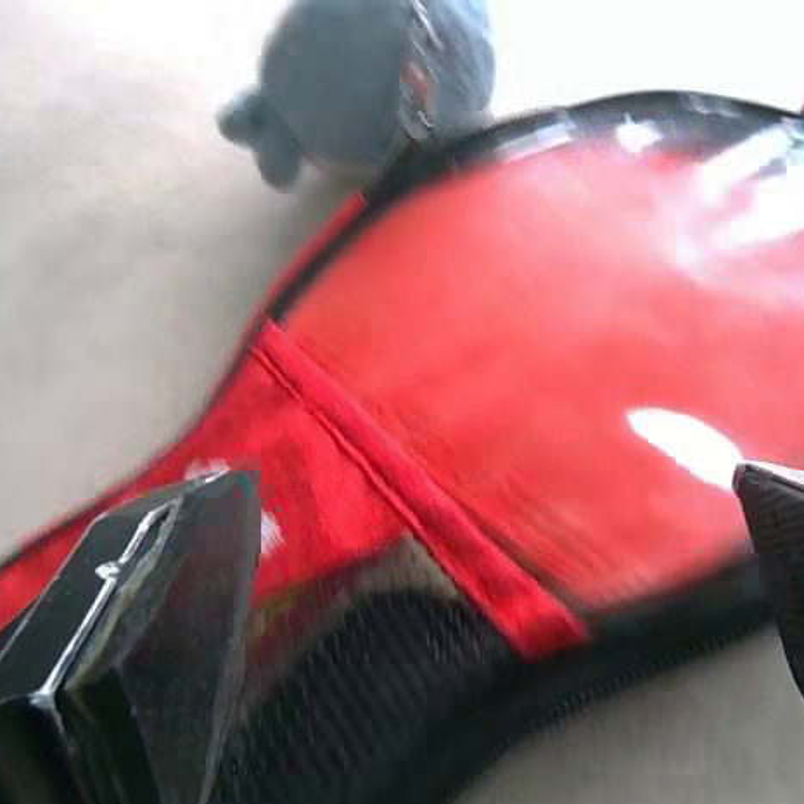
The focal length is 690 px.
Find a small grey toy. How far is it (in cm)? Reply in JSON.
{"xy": [410, 56], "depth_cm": 21.4}
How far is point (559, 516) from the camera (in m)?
0.14
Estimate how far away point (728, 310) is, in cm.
15.8
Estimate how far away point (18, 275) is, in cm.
27.3
